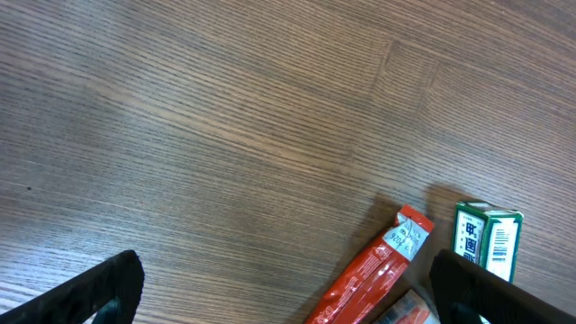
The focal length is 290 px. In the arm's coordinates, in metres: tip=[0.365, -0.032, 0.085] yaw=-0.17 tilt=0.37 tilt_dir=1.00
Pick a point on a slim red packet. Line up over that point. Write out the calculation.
Slim red packet: at (363, 284)
Spot straight below the gripper: (265, 196)
Offset right in the image ~ 0.065 m
Offset up in the image ~ -0.061 m
Image right, in the arm's axes = (cos(yaw), sin(yaw)) = (cos(-0.17), sin(-0.17)) = (0.986, -0.169)
Image up, in the arm's axes = (-sin(yaw), cos(yaw)) = (0.169, 0.986)
Move = offset right * image right + offset up * image up = 0.065 * (0.986, -0.169) + (-0.061) * (0.169, 0.986) = (0.054, -0.071) m
Goal = tip + move = (0.365, -0.032) + (0.054, -0.071) = (0.419, -0.103) m
Distance to move = sqrt(0.054**2 + (-0.071)**2) = 0.089 m
Lined up before the move (within 0.02 m)? 0.089 >= 0.02, so no
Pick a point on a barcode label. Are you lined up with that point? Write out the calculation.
Barcode label: at (505, 229)
Spot straight below the gripper: (265, 196)
Offset right in the image ~ 0.151 m
Offset up in the image ~ -0.019 m
Image right, in the arm's axes = (cos(yaw), sin(yaw)) = (cos(-0.17), sin(-0.17)) = (0.986, -0.169)
Image up, in the arm's axes = (-sin(yaw), cos(yaw)) = (0.169, 0.986)
Move = offset right * image right + offset up * image up = 0.151 * (0.986, -0.169) + (-0.019) * (0.169, 0.986) = (0.146, -0.044) m
Goal = tip + move = (0.365, -0.032) + (0.146, -0.044) = (0.511, -0.076) m
Distance to move = sqrt(0.146**2 + (-0.044)**2) = 0.152 m
Lined up (within 0.02 m)? 0.152 >= 0.02, so no
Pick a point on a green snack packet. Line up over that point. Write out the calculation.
Green snack packet: at (487, 223)
Spot straight below the gripper: (265, 196)
Offset right in the image ~ 0.141 m
Offset up in the image ~ -0.015 m
Image right, in the arm's axes = (cos(yaw), sin(yaw)) = (cos(-0.17), sin(-0.17)) = (0.986, -0.169)
Image up, in the arm's axes = (-sin(yaw), cos(yaw)) = (0.169, 0.986)
Move = offset right * image right + offset up * image up = 0.141 * (0.986, -0.169) + (-0.015) * (0.169, 0.986) = (0.136, -0.039) m
Goal = tip + move = (0.365, -0.032) + (0.136, -0.039) = (0.501, -0.071) m
Distance to move = sqrt(0.136**2 + (-0.039)**2) = 0.141 m
Lined up before the move (within 0.02 m)? 0.141 >= 0.02, so no
